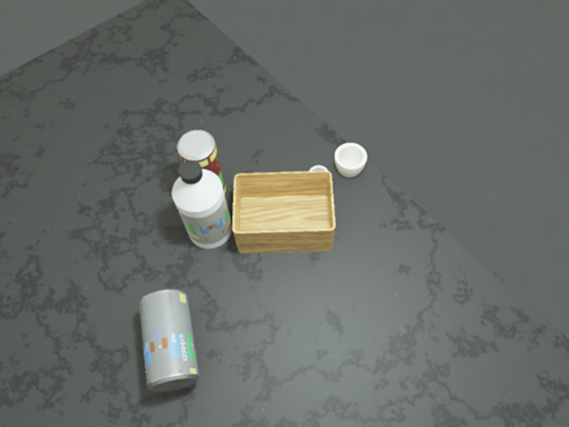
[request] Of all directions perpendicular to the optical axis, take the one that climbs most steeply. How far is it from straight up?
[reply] ~61 deg
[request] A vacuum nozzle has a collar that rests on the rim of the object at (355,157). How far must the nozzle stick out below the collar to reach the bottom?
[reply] ~1.2 inches
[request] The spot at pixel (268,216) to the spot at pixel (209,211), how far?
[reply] ~5.4 inches
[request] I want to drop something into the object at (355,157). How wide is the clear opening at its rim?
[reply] ~1.6 inches
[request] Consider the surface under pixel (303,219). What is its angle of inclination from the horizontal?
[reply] ~0 deg
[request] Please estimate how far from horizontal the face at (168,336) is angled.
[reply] ~12 deg
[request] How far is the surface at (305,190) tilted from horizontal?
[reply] ~89 deg
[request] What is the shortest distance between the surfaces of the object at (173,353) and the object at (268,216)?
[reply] ~4.1 inches
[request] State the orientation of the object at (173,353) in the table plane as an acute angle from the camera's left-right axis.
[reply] ~77 deg
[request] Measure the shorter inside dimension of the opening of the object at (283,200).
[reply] ~3.8 inches
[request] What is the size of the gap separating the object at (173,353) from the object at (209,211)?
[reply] ~3.4 inches
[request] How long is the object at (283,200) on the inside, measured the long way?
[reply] ~5.6 inches
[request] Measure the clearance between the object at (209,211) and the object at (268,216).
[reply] ~0.4 inches
